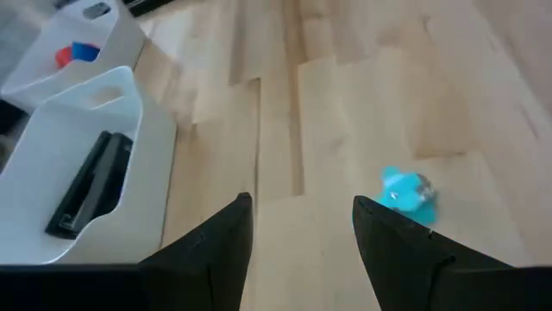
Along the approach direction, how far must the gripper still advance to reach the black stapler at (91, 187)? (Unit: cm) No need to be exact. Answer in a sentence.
To be level with the black stapler at (91, 187), the gripper must still advance 18 centimeters.
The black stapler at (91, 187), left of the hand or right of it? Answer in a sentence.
Relative to the end effector, the black stapler at (91, 187) falls on the left.
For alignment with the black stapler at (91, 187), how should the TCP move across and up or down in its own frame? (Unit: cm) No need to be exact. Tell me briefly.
You'd move 22 centimeters to the left and 8 centimeters down.
